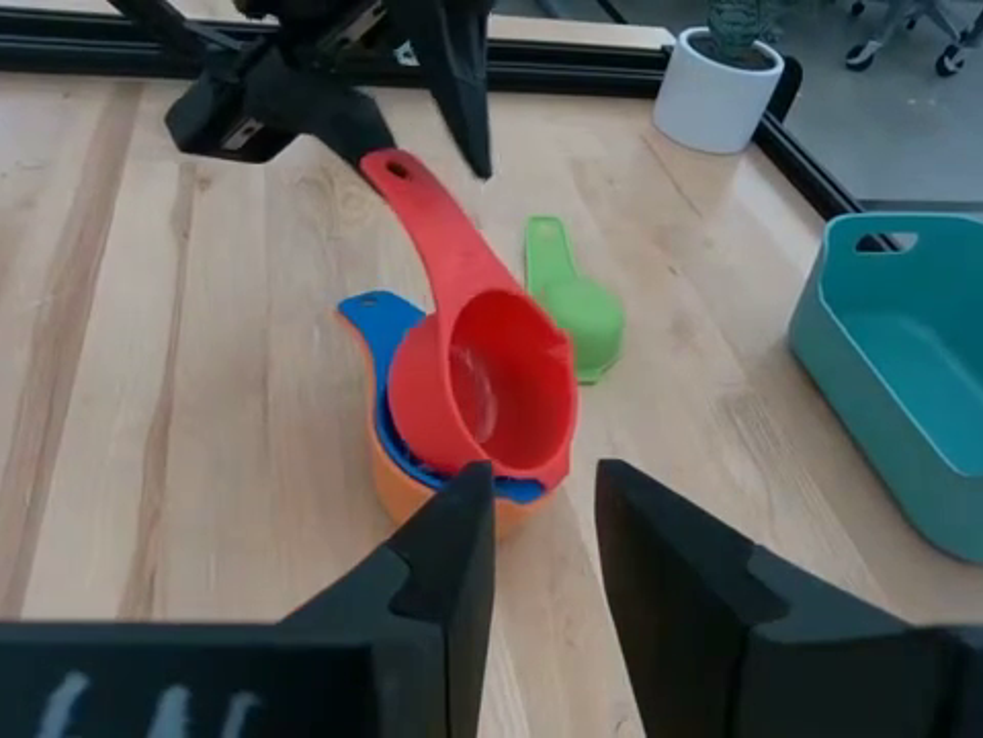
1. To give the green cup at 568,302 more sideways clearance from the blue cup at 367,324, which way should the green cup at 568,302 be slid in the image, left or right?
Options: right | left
right
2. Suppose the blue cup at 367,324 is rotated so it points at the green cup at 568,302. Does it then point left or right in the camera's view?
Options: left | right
right
